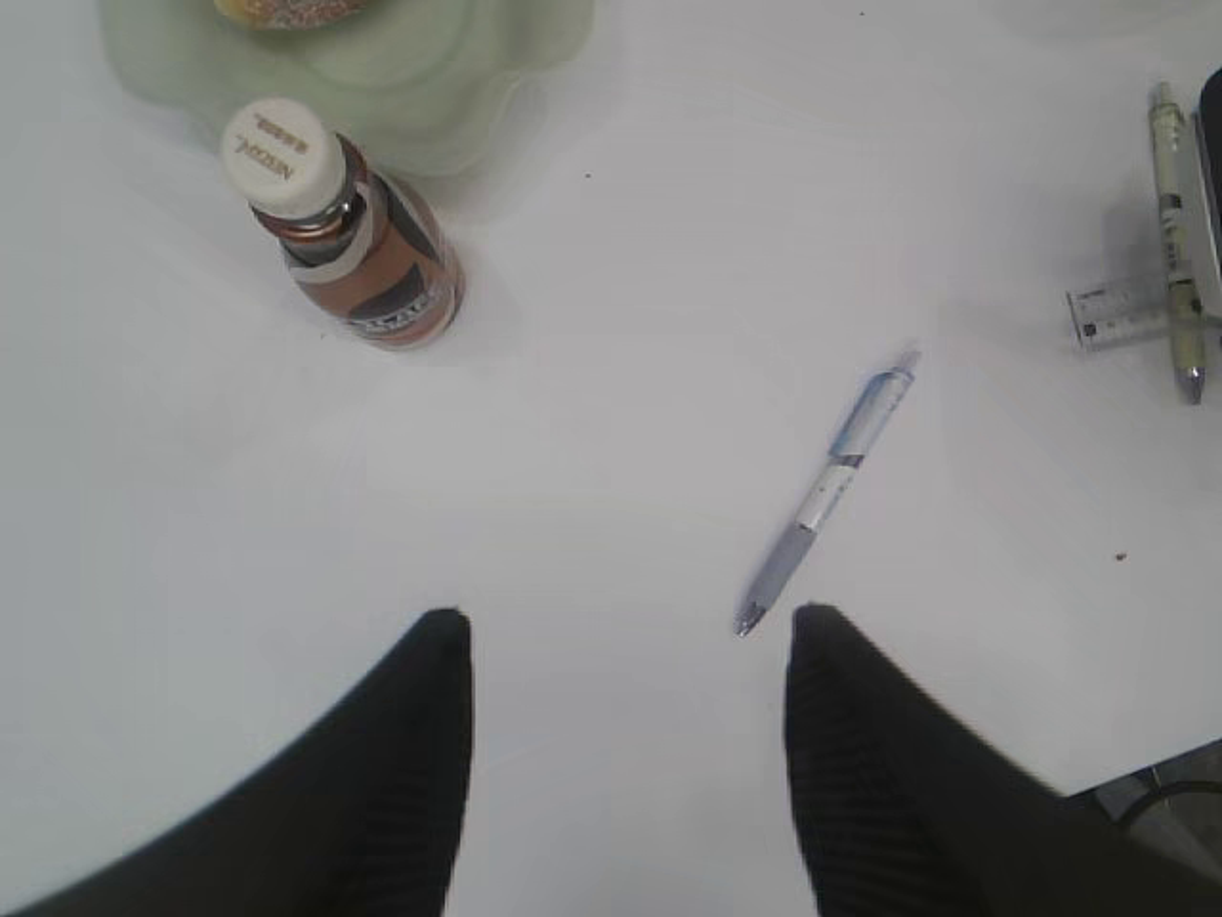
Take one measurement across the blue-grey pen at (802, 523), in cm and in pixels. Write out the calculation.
Real size ≈ 14.9 cm
Endpoints: (736, 631), (910, 349)
Size in the image = √((910 − 736)² + (631 − 349)²) = 331 px
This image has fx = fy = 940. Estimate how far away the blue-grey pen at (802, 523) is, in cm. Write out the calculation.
Distance = focal length × real size / size in the image = 940 × 14.9 / 331 = 42.3 cm
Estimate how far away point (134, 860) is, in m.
0.068
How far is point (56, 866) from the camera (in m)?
0.408
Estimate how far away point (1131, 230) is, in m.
0.434
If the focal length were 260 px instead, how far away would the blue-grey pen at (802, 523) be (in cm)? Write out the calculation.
Distance = focal length × real size / size in the image = 260 × 14.9 / 331 = 11.7 cm
